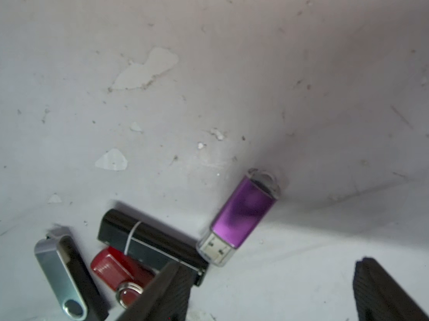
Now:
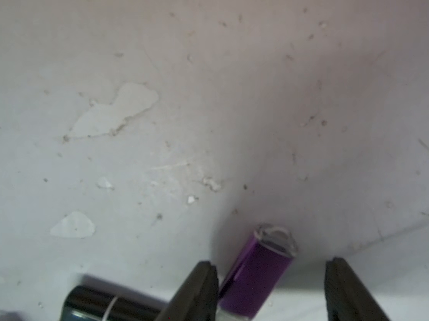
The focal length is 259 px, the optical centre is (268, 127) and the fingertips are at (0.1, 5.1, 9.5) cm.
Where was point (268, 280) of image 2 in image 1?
[254, 214]
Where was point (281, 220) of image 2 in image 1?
[270, 168]
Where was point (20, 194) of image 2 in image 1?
[75, 132]
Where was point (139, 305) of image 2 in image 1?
[156, 230]
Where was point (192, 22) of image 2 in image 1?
[206, 0]
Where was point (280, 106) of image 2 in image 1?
[273, 71]
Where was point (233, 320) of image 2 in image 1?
[222, 245]
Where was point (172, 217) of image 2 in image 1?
[185, 159]
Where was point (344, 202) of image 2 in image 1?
[324, 157]
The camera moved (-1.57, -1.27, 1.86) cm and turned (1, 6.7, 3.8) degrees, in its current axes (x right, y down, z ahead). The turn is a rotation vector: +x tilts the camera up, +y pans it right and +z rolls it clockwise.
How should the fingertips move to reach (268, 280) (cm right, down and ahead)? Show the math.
In image 1: (254, 214)
Lens distortion: small
Corrected for the turn = (254, 214) rotated by (-1, -6.7, -3.8) degrees = (229, 222)
Parallax in y = 222 - 280 = -58 px
Pixels from centre = 222 - 127 = 95 px
Depth = (focal length * move down - pixels from centre * move ahead) / parallax = (259 * (-1.27) - 95 * 1.86) / (-58) = (-328.93 - 176.7) / (-58) = -505.63 / (-58) = 8.7 cm
Right of the camera ~ 0.0 cm
Down from the camera ~ 4.8 cm
From the fingertips = (right, down, depth) - fingertips = (0.0, 4.8, 8.7) - (0.1, 5.1, 9.5) = (-0.1, -0.3, -0.8) cm
Between the fingers? yes
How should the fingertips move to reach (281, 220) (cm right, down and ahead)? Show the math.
In image 1: (270, 168)
Lens distortion: small
Corrected for the turn = (270, 168) rotated by (-1, -6.7, -3.8) degrees = (242, 174)
Parallax in y = 174 - 220 = -46 px
Pixels from centre = 174 - 127 = 47 px
Depth = (focal length * move down - pixels from centre * move ahead) / parallax = (259 * (-1.27) - 47 * 1.86) / (-46) = (-328.93 - 87.42) / (-46) = -416.35 / (-46) = 9.1 cm
Right of the camera ~ 0.5 cm
Down from the camera ~ 3.0 cm
From the fingertips = (right, down, depth) - fingertips = (0.5, 3.0, 9.1) - (0.1, 5.1, 9.5) = (0.4, -2.1, -0.4) cm
Between the fingers? no
